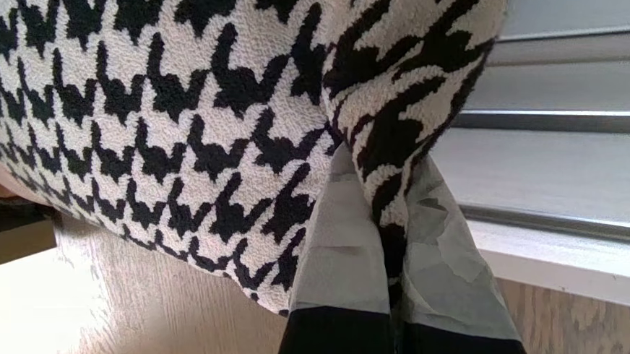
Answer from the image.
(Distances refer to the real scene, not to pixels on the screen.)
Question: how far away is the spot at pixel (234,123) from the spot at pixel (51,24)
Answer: approximately 4.0 inches

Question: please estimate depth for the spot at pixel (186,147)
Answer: approximately 7.4 inches

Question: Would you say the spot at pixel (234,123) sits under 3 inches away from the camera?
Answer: nope

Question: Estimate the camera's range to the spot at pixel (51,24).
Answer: approximately 8.0 inches

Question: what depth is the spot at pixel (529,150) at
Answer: approximately 7.4 inches

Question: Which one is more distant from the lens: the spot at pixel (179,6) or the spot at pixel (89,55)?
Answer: the spot at pixel (89,55)

